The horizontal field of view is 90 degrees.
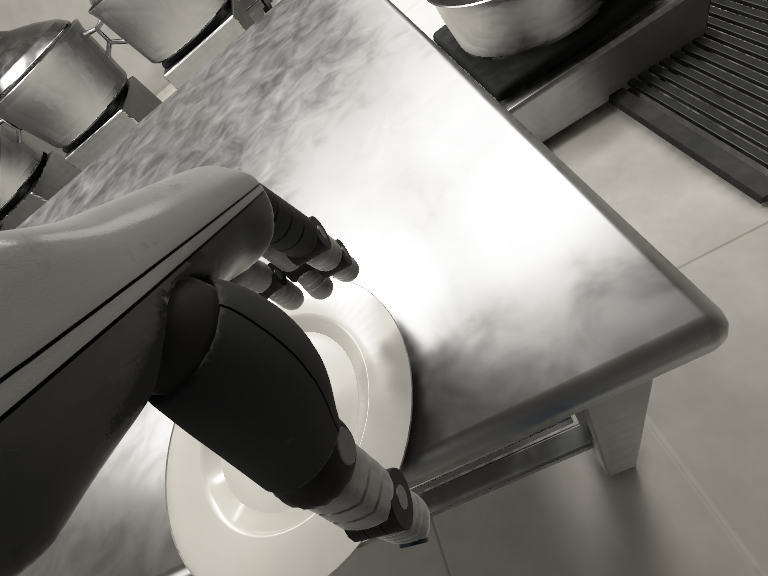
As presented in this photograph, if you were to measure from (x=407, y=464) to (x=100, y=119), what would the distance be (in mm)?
3982

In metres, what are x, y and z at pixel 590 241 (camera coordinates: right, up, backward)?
(0.152, 0.034, -0.281)

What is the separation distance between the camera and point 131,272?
8.4cm

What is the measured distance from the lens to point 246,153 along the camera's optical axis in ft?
2.090

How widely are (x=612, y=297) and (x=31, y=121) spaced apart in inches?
160.72

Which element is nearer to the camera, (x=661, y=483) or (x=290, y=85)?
(x=290, y=85)

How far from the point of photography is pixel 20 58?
2.689 meters

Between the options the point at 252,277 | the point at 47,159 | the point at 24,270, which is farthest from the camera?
the point at 47,159

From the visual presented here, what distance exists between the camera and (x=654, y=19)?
3.952 ft

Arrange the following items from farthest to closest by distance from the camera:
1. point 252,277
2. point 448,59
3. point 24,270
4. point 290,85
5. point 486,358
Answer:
point 290,85 → point 448,59 → point 486,358 → point 252,277 → point 24,270

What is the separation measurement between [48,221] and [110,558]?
1044mm

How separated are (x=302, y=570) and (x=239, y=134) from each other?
0.669m

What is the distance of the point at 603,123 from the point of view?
4.478 feet

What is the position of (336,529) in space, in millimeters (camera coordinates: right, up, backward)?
(-32, -161, -255)

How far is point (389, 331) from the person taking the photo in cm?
30.8

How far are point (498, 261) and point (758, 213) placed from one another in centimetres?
113.8

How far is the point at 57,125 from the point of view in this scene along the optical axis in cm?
296.1

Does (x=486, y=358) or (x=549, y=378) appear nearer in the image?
(x=549, y=378)

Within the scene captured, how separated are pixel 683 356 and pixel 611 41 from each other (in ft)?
4.647

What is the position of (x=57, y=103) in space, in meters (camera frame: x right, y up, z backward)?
(-2.439, 1.378, -2.858)

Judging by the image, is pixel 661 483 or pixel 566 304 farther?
pixel 661 483

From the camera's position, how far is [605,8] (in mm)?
1242

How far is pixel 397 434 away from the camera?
0.869 feet
